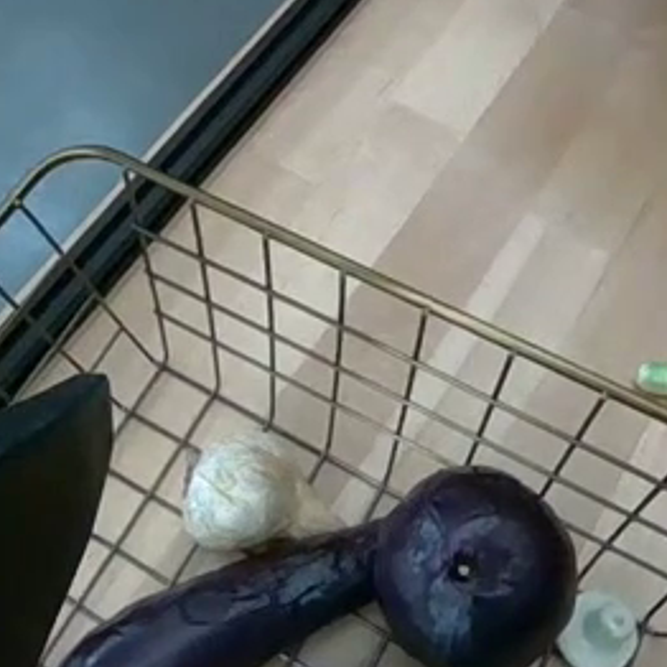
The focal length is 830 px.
Based on the image, is the whitish garlic less than 0.029 metres across? Return a boolean.

False

In the image, to move the whitish garlic to the purple eggplant, is the direction down or up?

Down

